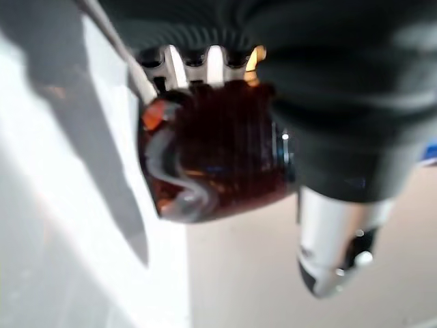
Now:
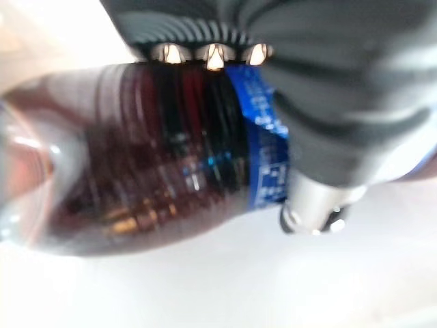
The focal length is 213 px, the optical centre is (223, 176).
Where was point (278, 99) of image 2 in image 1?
on the gripper
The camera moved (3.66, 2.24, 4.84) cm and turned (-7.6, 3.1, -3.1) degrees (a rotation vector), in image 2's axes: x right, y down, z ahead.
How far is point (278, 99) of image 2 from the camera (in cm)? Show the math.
In image 1: it moves with the camera, so can't triangulate
Depth ~ 6.2 cm
